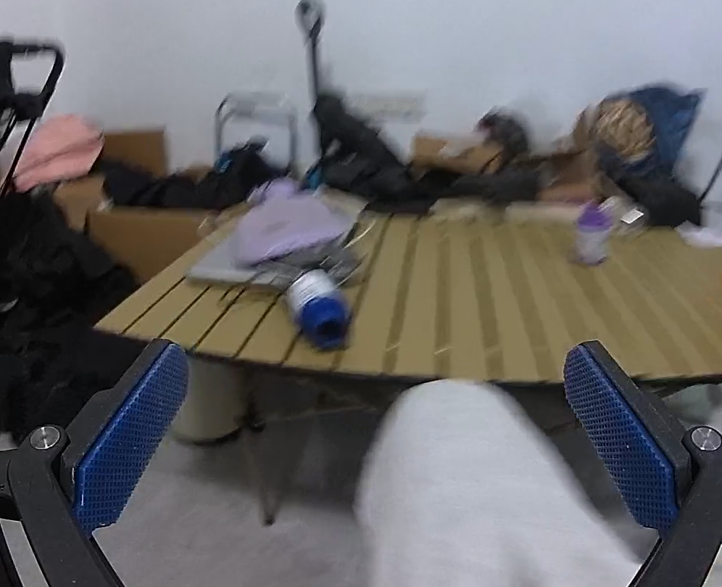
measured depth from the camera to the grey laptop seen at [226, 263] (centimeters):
69.1
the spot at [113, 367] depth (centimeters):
83.4
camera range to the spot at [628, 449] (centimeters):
7.6
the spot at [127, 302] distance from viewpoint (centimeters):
60.2
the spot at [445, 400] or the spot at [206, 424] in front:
spot at [445, 400]
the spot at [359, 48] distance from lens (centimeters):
126.8
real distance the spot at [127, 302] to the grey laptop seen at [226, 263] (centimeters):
17.3
